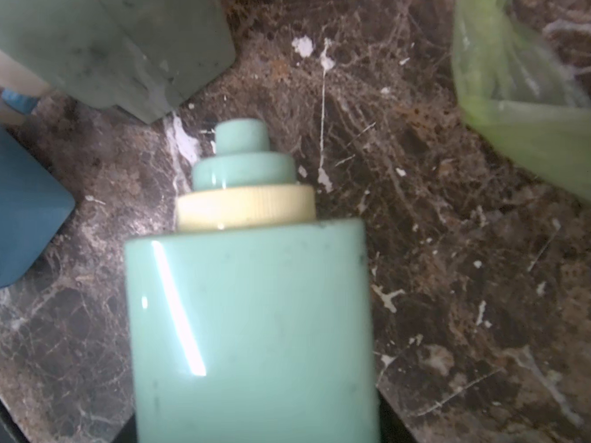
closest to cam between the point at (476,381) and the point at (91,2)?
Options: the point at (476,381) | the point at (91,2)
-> the point at (91,2)
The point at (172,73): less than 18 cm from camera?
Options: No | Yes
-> Yes
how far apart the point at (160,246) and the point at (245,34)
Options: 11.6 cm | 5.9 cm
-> 11.6 cm
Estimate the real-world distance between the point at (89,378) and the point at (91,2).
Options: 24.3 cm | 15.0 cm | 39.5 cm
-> 15.0 cm
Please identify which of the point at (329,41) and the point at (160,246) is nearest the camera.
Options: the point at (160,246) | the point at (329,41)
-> the point at (160,246)
